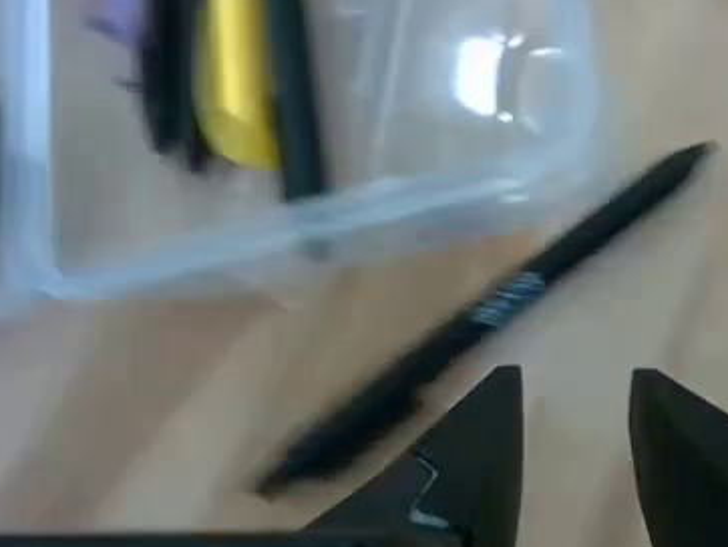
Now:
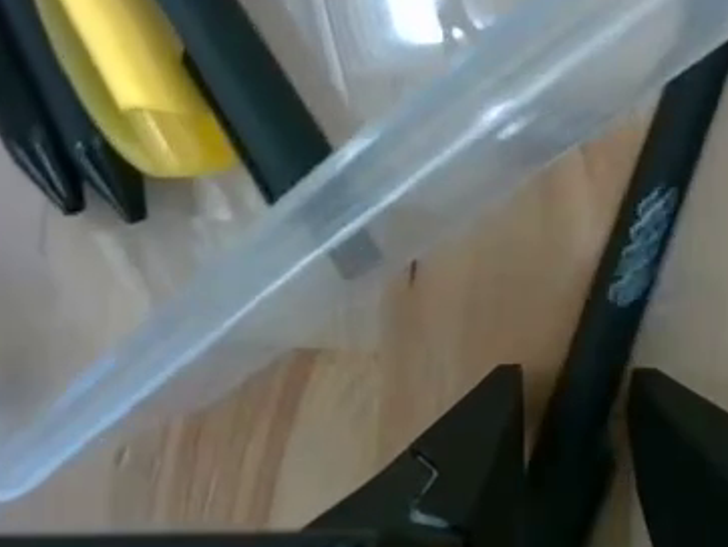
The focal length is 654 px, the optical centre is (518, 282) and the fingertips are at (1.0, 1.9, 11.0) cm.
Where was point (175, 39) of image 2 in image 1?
[271, 84]
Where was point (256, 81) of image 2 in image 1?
[308, 133]
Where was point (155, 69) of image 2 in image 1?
[250, 96]
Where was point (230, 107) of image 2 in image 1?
[287, 136]
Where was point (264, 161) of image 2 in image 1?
[292, 173]
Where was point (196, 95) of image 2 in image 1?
[267, 121]
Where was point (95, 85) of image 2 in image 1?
[211, 88]
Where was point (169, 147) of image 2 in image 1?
[238, 143]
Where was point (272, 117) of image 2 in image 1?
[307, 157]
